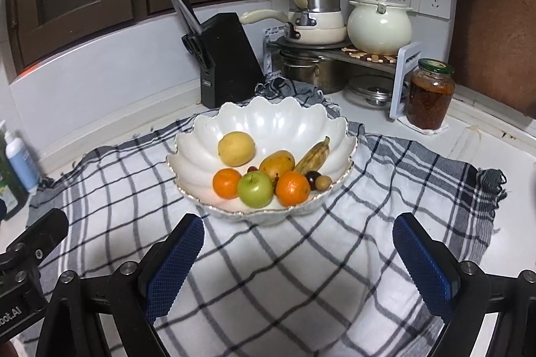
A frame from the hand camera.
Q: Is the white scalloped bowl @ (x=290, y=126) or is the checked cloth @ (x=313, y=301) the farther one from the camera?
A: the white scalloped bowl
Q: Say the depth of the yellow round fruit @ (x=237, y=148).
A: 38.2 cm
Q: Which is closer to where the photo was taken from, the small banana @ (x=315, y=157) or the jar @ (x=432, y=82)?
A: the small banana
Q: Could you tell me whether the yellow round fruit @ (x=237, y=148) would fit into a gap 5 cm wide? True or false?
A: false
